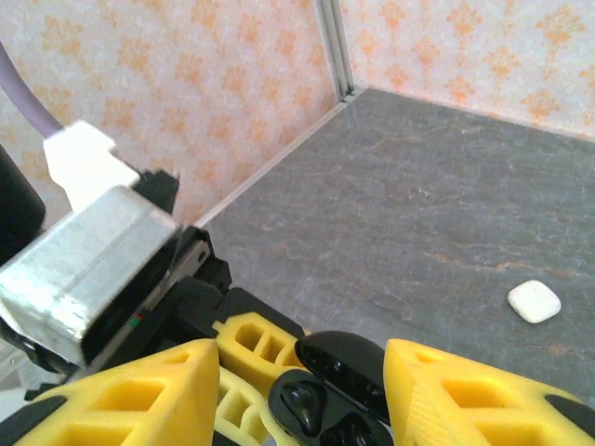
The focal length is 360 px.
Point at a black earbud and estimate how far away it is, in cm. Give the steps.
Position in the image: (304, 399)
Endpoints: (293, 414), (326, 392)
Span in the image = sqrt((326 - 293)^2 + (414 - 392)^2) = 40 px
True span ≈ 1.4 cm
Depth = focal length * true span / span in the image = 360 * 1.4 / 40 = 12.6 cm
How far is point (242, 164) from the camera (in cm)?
80.0
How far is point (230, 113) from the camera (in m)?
0.727
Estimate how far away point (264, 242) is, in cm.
61.3
